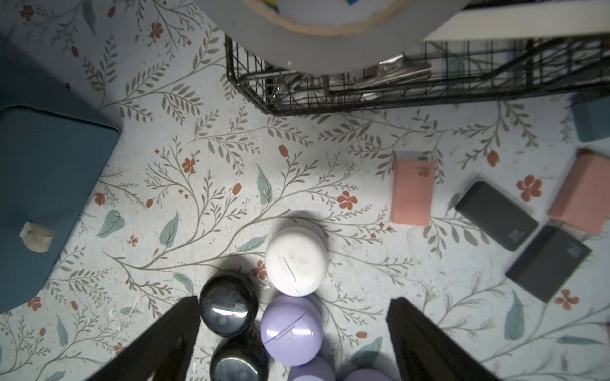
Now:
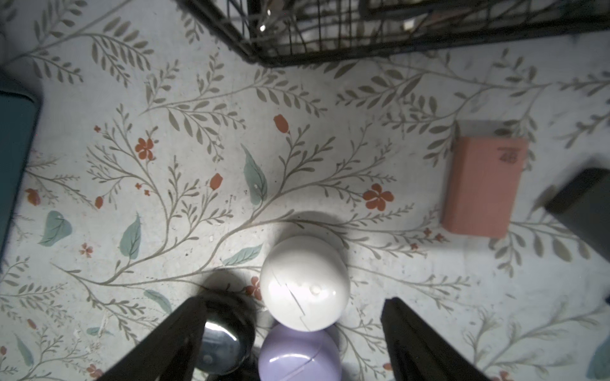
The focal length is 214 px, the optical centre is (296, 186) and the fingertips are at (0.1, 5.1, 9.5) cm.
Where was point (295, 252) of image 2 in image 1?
[290, 236]
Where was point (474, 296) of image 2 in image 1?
[418, 273]
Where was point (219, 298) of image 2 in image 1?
[233, 274]
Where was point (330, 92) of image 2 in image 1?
[315, 132]
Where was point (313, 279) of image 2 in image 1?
[302, 254]
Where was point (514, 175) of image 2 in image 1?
[429, 185]
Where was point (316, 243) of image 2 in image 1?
[305, 231]
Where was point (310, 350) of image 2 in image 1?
[300, 311]
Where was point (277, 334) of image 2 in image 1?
[275, 302]
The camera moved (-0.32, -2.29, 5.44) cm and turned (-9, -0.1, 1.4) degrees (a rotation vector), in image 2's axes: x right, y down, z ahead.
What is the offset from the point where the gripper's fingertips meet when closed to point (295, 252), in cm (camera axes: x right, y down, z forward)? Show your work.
Match in image 1: (290, 236)
Lens distortion: small
Without the rotation = (290, 236) rotated by (9, 0.1, -1.4) degrees = (291, 202)
Shift in y = 202 - 252 = -50 px
Pixels from centre = 202 - 186 = 16 px
Depth = (focal length × move down - pixels from centre × move ahead) / shift = (214 × (-2.29) - 16 × 5.44) / (-50) = (-490.06 - 87.04) / (-50) = -577.1 / (-50) = 11.5 cm
Right of the camera ≈ 0.0 cm
Down from the camera ≈ 3.3 cm
From the fingertips = (right, down, depth) - fingertips = (0.0, 3.3, 11.5) - (0.1, 5.1, 9.5) = (-0.1, -1.8, 2.0) cm
Is that point where the fingertips would close? no
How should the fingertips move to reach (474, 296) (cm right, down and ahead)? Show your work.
Match in image 1: (418, 273)
Lens distortion: small
Without the rotation = (418, 273) rotated by (9, 0.1, -1.4) degrees = (414, 233)
Shift in y = 233 - 296 = -63 px
Pixels from centre = 233 - 186 = 47 px
Depth = (focal length × move down - pixels from centre × move ahead) / shift = (214 × (-2.29) - 47 × 5.44) / (-63) = (-490.06 - 255.68) / (-63) = -745.74 / (-63) = 11.8 cm
Right of the camera ≈ 9.9 cm
Down from the camera ≈ 5.7 cm
From the fingertips = (right, down, depth) - fingertips = (9.9, 5.7, 11.8) - (0.1, 5.1, 9.5) = (9.8, 0.6, 2.3) cm
Is that point where the fingertips would close? no
